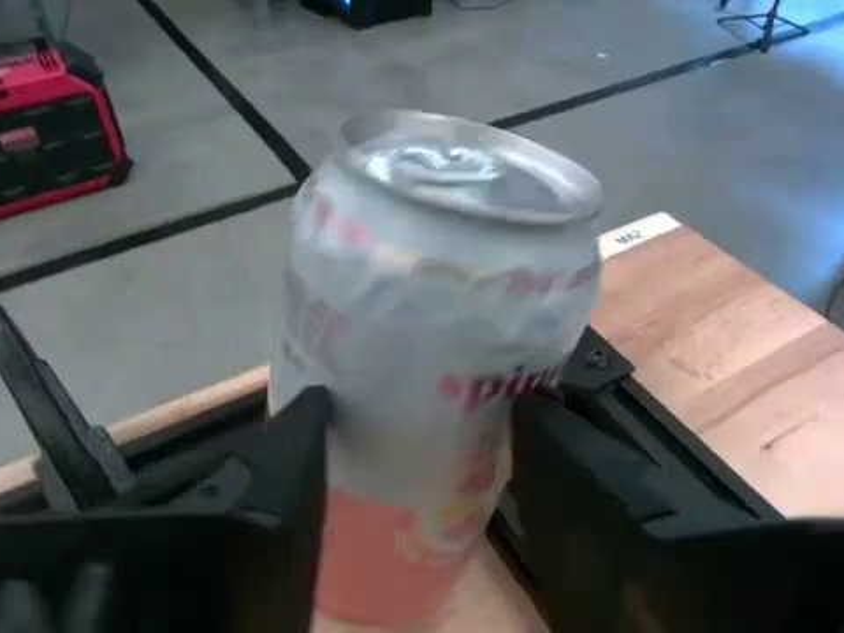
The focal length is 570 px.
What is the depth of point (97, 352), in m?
1.301
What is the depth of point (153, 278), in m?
1.474
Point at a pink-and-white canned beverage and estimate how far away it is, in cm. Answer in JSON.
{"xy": [436, 354], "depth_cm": 9.7}
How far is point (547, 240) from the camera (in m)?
0.096
